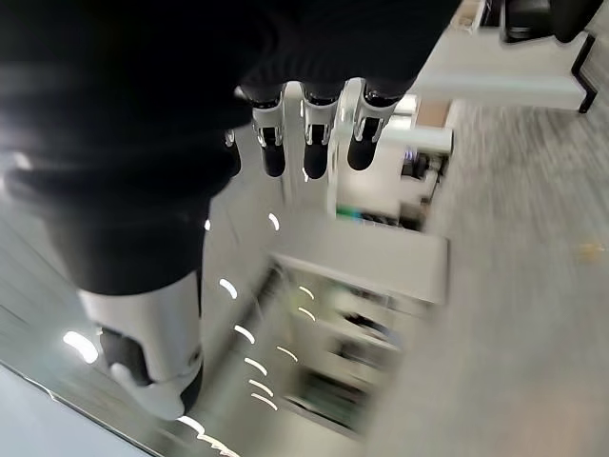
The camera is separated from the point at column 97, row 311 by 6.1 centimeters.
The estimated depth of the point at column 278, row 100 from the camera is 13.4 centimeters.
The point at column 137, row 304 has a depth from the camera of 6.1 centimeters.
